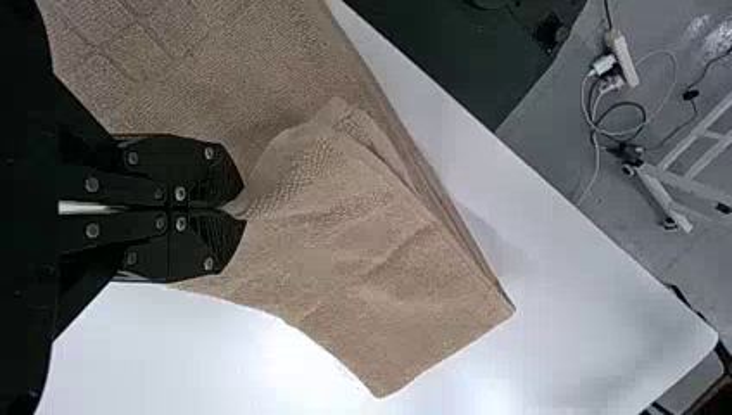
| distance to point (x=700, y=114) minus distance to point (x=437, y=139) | 43.0 inches. |
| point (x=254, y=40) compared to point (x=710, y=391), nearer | Point (x=254, y=40). |
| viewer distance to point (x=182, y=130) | 10.0 inches. |
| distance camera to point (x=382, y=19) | 27.2 inches. |
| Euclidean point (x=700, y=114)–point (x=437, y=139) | 64.5 inches. |
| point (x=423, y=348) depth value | 15.2 inches. |
